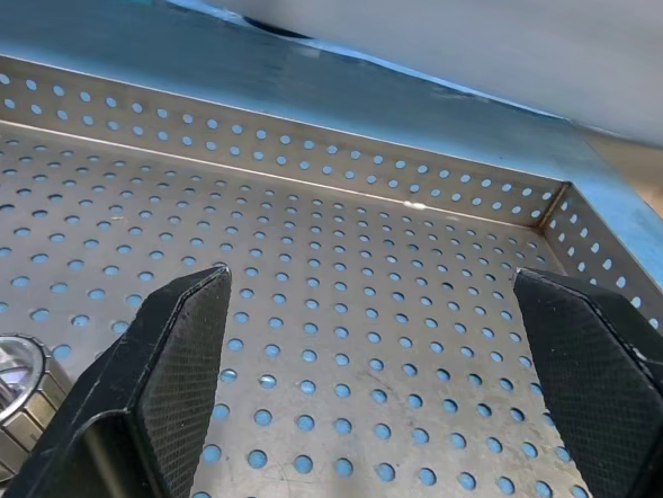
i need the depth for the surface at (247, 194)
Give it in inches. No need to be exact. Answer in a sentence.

The camera sees the surface at (247, 194) at a depth of 10 in.

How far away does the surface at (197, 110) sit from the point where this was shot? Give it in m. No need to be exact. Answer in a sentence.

The camera sees the surface at (197, 110) at a depth of 0.26 m.

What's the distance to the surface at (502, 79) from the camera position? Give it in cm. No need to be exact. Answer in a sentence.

Along the camera's viewing axis, the surface at (502, 79) is 56 cm out.

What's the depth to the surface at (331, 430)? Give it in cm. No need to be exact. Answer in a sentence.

Measured from the camera, the surface at (331, 430) is 16 cm away.

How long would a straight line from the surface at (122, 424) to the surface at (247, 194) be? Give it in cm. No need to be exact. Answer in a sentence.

The distance from the surface at (122, 424) to the surface at (247, 194) is 21 cm.

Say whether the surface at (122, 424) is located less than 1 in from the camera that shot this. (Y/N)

N.

